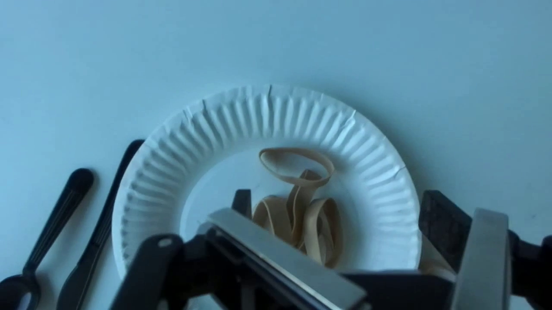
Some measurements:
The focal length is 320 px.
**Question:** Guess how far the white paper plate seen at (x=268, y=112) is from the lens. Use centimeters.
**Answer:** 21.8 centimeters

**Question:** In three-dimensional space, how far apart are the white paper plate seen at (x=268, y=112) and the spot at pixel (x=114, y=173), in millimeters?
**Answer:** 124 millimeters

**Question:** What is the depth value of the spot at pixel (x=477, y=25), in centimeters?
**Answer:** 22.1 centimeters

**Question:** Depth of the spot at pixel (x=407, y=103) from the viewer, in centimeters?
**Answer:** 23.1 centimeters

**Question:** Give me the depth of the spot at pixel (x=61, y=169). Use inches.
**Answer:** 9.3 inches

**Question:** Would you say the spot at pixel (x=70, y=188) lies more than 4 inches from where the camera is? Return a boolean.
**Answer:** true

